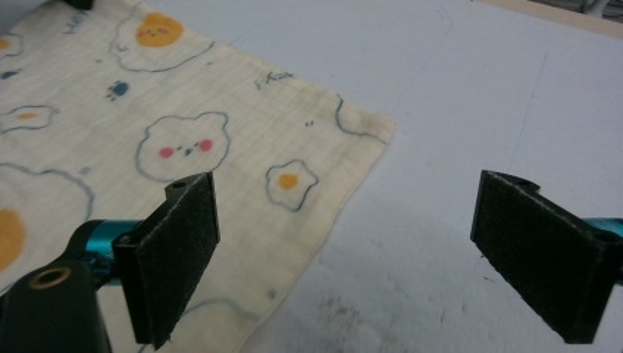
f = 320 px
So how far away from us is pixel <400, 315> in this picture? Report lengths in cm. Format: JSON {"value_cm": 12.8}
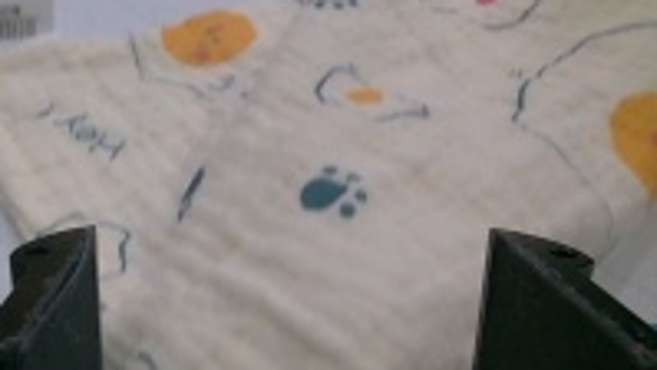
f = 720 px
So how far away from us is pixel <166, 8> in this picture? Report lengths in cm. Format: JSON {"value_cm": 28.9}
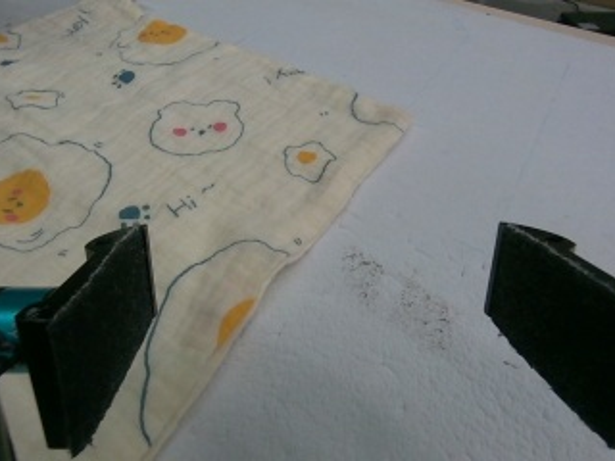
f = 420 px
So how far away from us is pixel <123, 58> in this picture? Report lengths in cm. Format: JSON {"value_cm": 27.5}
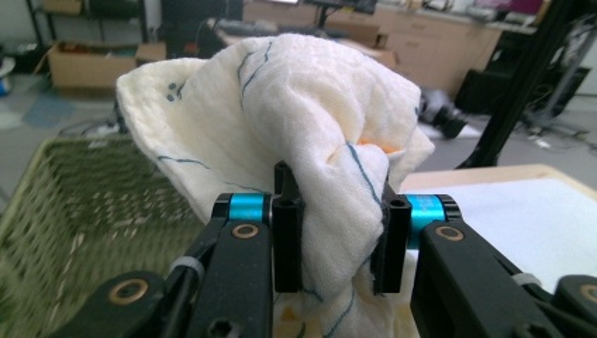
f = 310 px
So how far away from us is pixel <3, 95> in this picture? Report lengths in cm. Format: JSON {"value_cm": 200.2}
